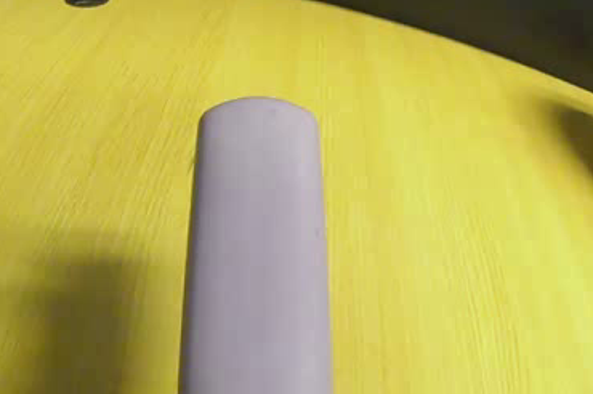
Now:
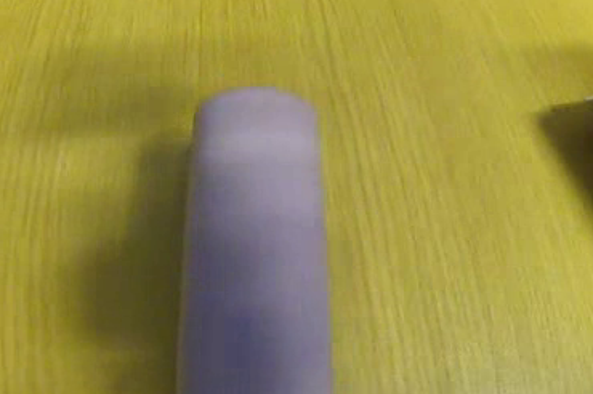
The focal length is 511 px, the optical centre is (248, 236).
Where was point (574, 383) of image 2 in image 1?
[430, 356]
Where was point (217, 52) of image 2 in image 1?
hidden
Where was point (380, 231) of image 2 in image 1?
[329, 255]
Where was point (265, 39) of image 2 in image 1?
hidden
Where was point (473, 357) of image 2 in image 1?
[369, 326]
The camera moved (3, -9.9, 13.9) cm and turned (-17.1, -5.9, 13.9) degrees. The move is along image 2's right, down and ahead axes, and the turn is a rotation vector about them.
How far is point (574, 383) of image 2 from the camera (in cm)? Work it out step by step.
Match in image 1: (430, 356)
Lens distortion: too large to triangulate
Depth by eye: about 15.6 cm
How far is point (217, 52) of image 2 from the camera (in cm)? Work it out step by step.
Match in image 1: hidden, so can't triangulate
Depth by eye: about 21.0 cm
